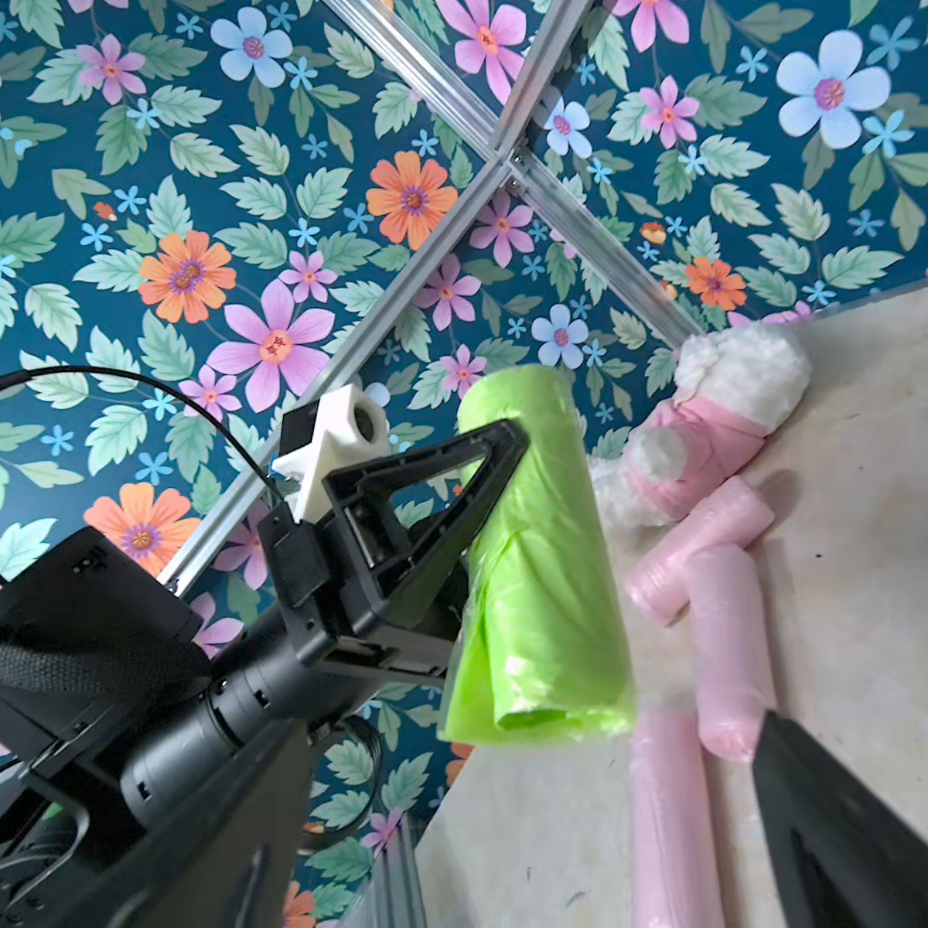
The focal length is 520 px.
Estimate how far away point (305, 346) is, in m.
0.65
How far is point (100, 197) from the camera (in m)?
0.59
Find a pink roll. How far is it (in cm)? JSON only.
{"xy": [676, 878], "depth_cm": 28.4}
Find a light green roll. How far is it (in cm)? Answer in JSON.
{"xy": [542, 684], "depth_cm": 15.3}
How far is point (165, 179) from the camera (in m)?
0.61
